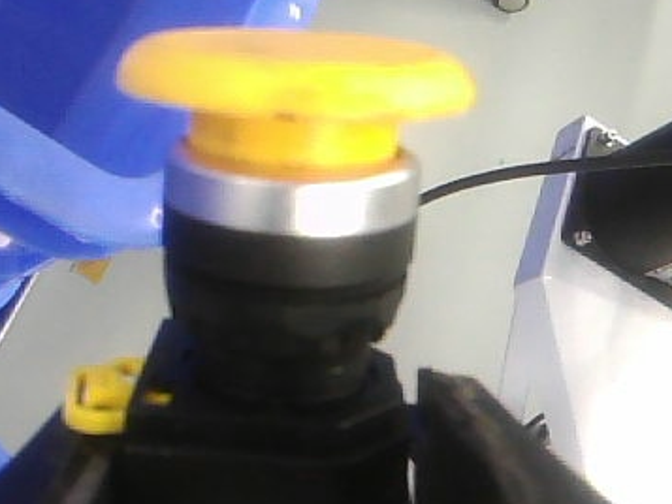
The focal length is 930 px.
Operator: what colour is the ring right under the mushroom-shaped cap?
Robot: shiny silver
Operator: depth of the yellow button at (296, 78)
Give it in millimeters. Number only.
Robot: 86
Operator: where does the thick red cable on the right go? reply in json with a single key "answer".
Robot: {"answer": "the cable on the right isn't red, it's black, and it runs from behind the button over to the black part on the white machine."}
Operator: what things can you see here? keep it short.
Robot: a push button, a cable, a blue plastic object, a white machine part, a small yellow piece
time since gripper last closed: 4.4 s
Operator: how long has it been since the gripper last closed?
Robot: it's been 4.4 seconds since the gripper last closed.
